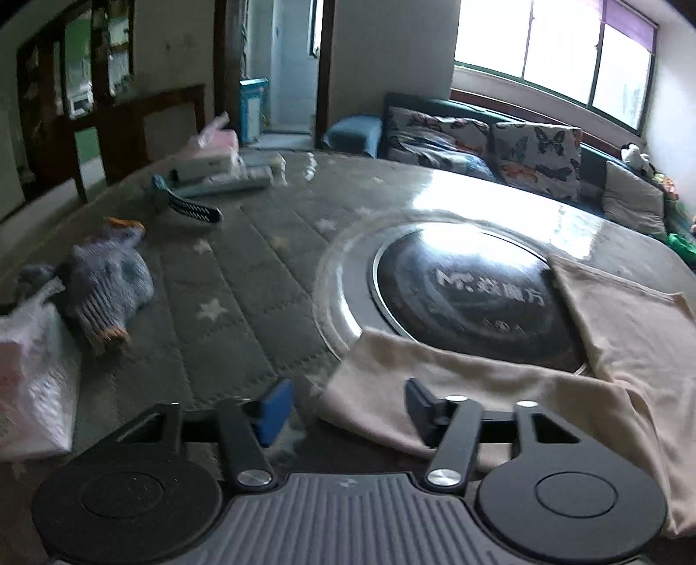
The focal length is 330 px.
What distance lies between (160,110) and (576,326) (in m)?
2.63

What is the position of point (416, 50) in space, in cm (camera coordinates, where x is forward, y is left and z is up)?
(163.1, -42.4, 146.7)

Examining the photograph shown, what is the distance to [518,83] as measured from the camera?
2.04m

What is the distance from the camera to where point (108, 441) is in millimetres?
60

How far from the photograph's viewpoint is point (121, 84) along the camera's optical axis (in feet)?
5.47

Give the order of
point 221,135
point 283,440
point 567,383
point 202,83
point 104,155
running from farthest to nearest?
point 104,155 → point 202,83 → point 221,135 → point 567,383 → point 283,440

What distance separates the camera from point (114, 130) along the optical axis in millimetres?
1950

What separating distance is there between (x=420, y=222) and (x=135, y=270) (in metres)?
0.31

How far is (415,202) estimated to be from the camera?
0.42 m

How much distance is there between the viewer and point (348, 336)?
0.745 ft

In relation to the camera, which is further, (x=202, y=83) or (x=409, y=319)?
(x=202, y=83)

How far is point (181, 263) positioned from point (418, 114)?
1.80 meters

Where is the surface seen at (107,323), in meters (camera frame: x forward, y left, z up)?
(0.170, 0.159, -0.024)

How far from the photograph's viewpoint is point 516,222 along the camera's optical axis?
0.41 m

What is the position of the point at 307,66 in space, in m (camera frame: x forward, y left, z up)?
(3.366, 0.498, 2.690)

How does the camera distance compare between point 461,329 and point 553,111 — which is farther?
point 553,111

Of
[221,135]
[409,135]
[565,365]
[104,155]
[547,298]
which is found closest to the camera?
[565,365]

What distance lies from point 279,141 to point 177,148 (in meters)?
1.32

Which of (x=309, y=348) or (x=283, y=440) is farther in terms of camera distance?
(x=309, y=348)

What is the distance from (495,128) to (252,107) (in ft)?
8.00

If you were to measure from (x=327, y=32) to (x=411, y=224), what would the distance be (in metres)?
2.01

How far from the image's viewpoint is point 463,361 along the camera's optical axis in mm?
204

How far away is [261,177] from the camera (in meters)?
0.42
